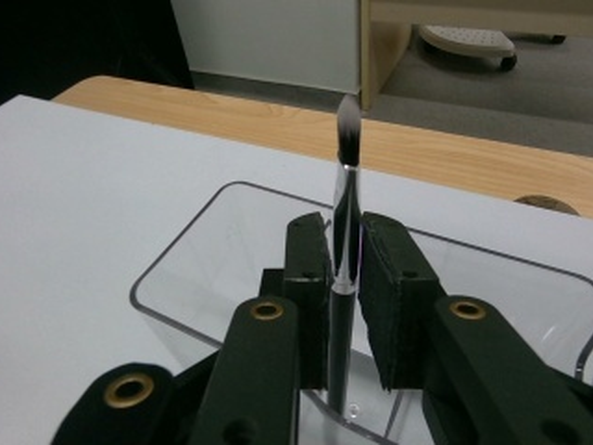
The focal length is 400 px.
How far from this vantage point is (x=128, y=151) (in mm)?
365

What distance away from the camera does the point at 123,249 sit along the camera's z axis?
28.1cm

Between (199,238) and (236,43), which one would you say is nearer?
(199,238)

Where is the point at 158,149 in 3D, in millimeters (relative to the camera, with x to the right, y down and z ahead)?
(-123, -65, 361)

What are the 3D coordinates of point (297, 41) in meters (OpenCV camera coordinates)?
(0.004, -0.619, 1.377)

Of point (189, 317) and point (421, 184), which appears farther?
point (421, 184)

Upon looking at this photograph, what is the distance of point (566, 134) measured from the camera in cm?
126.2

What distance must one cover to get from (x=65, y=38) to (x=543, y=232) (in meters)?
1.377

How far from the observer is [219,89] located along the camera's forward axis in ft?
5.305

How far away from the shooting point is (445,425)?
6.5 cm

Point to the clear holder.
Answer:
(195, 251)

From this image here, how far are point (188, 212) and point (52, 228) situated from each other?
10.3 centimetres

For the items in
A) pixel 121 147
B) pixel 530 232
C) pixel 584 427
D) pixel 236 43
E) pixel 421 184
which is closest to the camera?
pixel 584 427

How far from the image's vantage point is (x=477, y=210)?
268mm

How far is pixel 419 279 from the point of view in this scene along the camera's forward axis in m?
0.074

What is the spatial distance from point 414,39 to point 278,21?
30.96 inches

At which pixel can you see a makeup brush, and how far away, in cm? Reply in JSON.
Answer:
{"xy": [345, 223], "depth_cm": 9.5}

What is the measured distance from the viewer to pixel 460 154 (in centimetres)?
33.9

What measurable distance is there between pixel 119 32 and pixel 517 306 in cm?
150.4
